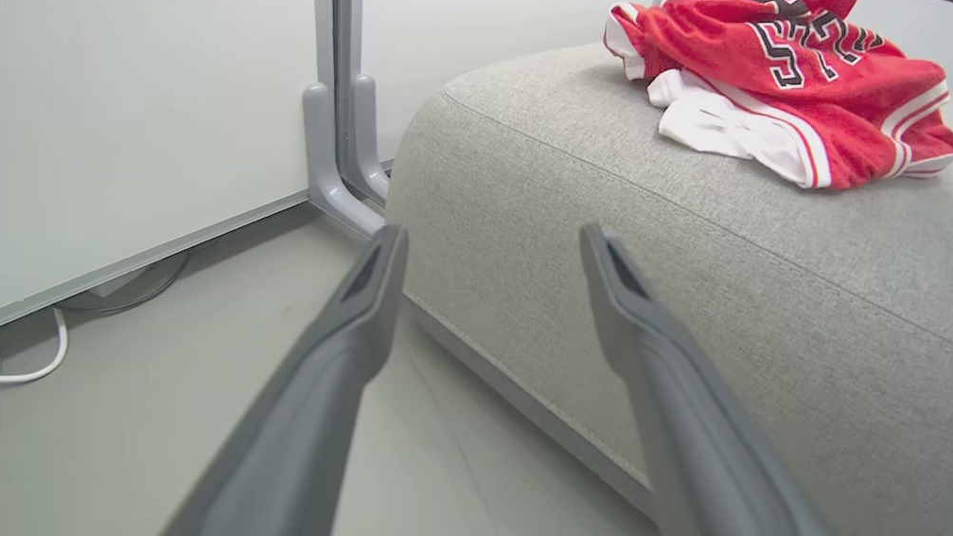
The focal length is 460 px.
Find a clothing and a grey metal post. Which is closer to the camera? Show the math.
Clothing: pixel (792, 66), depth ≈ 34.1 cm
Grey metal post: pixel (339, 66), depth ≈ 64.9 cm
Depths: 34.1 < 64.9
Closer to the camera: clothing
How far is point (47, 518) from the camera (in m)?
0.363
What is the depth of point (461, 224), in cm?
40.2
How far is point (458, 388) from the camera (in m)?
0.541
